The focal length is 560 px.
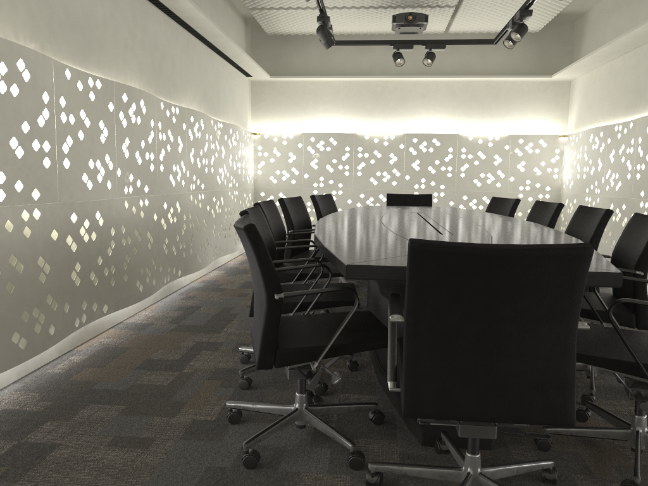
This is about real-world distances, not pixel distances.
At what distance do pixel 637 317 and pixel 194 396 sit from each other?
1.80 meters

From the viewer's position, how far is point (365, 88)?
6.62 meters

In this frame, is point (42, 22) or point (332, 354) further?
point (42, 22)

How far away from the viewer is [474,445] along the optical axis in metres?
1.52

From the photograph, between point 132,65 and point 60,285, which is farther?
point 132,65

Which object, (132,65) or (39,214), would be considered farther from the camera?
(132,65)

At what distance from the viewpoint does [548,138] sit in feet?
20.8

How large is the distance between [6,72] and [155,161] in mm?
1553

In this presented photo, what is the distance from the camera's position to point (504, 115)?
6.51m

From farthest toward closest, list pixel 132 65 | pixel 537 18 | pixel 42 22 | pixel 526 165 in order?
pixel 526 165, pixel 537 18, pixel 132 65, pixel 42 22

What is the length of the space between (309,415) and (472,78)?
5.34m

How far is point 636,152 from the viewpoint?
180 inches

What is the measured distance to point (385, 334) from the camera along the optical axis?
1835mm

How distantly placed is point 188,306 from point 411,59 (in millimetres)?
4197

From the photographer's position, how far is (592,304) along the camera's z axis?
2349 millimetres

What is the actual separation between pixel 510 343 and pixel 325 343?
608 millimetres

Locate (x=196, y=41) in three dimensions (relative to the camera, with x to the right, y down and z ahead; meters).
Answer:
(-1.07, -1.69, 4.69)

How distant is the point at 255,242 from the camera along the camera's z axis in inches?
65.1

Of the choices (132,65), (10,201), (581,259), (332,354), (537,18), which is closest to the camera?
(581,259)

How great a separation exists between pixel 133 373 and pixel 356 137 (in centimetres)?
459

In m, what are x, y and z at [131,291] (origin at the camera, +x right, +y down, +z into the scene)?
(-1.16, 0.29, 3.40)

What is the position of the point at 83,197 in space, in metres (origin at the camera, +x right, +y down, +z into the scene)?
(-1.20, -0.23, 2.80)

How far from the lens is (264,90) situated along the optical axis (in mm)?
6731
